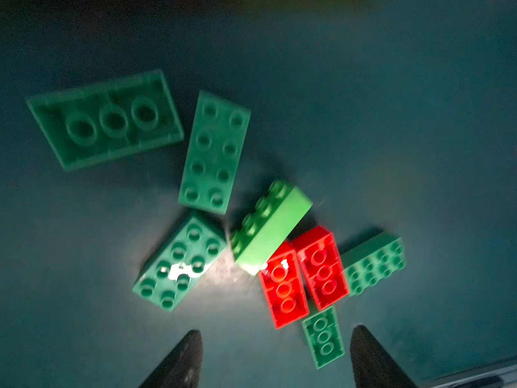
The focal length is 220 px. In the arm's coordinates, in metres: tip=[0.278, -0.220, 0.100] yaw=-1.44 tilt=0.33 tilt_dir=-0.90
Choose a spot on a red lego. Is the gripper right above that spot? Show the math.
Red lego: at (279, 274)
Spot straight below the gripper: (247, 254)
Gap right in the picture ≈ 0.027 m
Gap up in the picture ≈ -0.025 m
Picture right, in the arm's axes = (cos(yaw), sin(yaw)) = (cos(-1.44), sin(-1.44)) = (0.130, -0.991)
Picture up, in the arm's axes = (-sin(yaw), cos(yaw)) = (0.991, 0.130)
Move = gap right × picture right + gap up × picture up = 0.027 × (0.130, -0.991) + (-0.025) × (0.991, 0.130) = (-0.021, -0.030) m
New position = tip + move = (0.278, -0.220) + (-0.021, -0.030) = (0.257, -0.250) m
Length of the move = √((-0.021)² + (-0.030)²) = 0.037 m
Lined up (within 0.02 m)? 0.037 ≥ 0.02, so no
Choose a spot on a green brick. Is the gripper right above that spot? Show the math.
Green brick: at (104, 122)
Spot straight below the gripper: (247, 254)
Gap right in the picture ≈ -0.072 m
Gap up in the picture ≈ 0.082 m
Picture right, in the arm's axes = (cos(yaw), sin(yaw)) = (cos(-1.44), sin(-1.44)) = (0.130, -0.991)
Picture up, in the arm's axes = (-sin(yaw), cos(yaw)) = (0.991, 0.130)
Move = gap right × picture right + gap up × picture up = -0.072 × (0.130, -0.991) + 0.082 × (0.991, 0.130) = (0.072, 0.082) m
New position = tip + move = (0.278, -0.220) + (0.072, 0.082) = (0.350, -0.138) m
Length of the move = √(0.072² + 0.082²) = 0.109 m
Lined up (within 0.02 m)? 0.109 ≥ 0.02, so no
